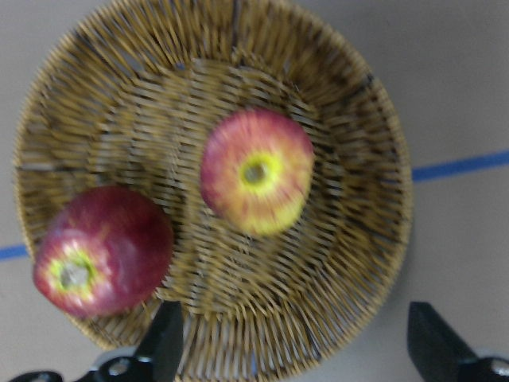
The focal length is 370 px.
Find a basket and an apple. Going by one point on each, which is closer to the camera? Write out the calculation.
Basket: pixel (130, 95), depth ≈ 24.9 cm
Apple: pixel (258, 155), depth ≈ 19.6 cm
Comparison: 19.6 < 24.9
Closer: apple
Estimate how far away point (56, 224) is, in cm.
21.5
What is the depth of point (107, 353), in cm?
11.1
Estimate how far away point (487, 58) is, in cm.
24.7
